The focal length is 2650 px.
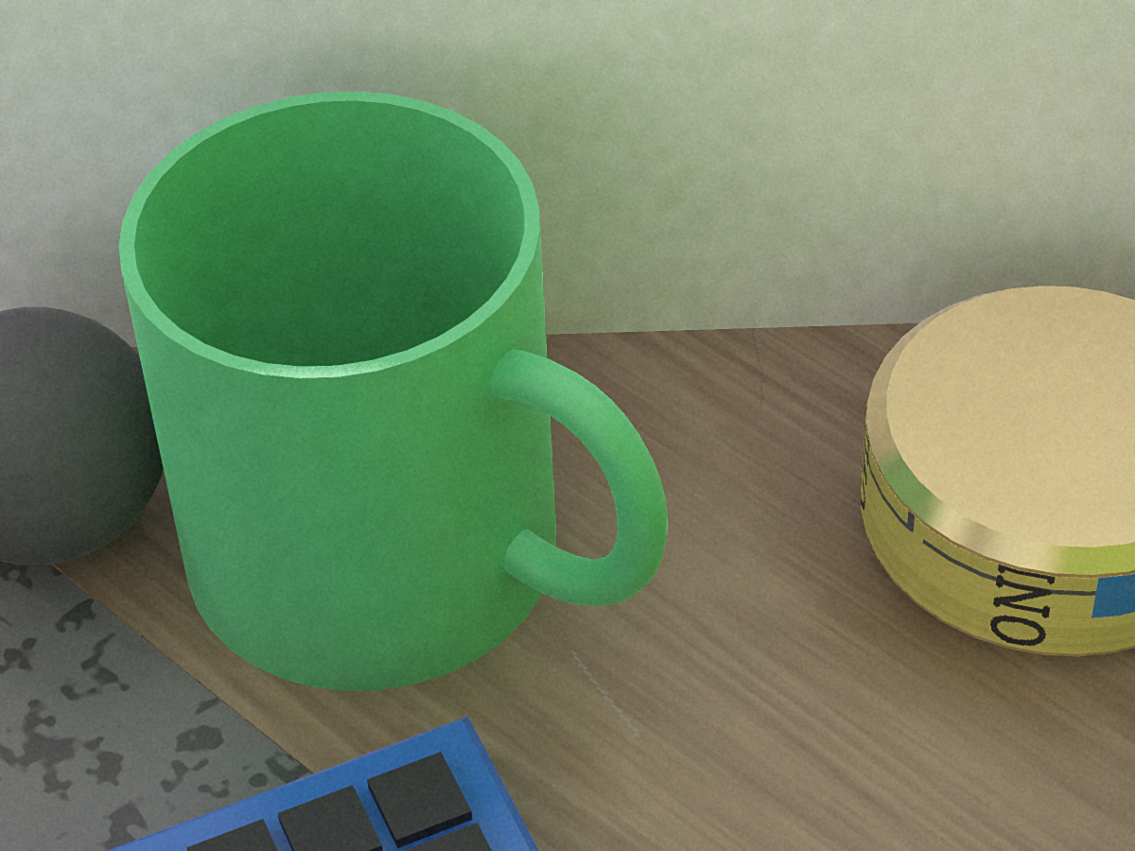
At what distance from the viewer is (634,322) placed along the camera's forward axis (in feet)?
2.083

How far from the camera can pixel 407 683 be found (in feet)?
1.856

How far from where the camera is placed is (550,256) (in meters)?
0.619

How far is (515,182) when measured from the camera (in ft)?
1.742

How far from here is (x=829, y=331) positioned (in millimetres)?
635

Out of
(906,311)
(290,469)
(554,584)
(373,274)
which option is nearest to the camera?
(290,469)

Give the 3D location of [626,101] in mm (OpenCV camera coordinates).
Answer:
(13, -72, 585)

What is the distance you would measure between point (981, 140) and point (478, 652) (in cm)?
16.1

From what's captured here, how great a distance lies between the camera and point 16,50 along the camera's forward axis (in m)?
0.572

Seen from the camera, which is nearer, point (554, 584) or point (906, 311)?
point (554, 584)

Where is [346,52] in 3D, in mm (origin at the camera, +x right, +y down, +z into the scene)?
(-48, -81, 574)

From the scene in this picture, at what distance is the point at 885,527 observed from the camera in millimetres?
570

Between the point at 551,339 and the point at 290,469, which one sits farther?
the point at 551,339

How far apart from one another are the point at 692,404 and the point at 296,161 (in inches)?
4.61

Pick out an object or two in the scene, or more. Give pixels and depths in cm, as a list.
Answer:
- ball (70, 437): 55.5 cm

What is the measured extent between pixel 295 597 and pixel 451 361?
0.071m

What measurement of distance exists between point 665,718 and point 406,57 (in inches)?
6.03

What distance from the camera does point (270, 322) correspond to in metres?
0.589
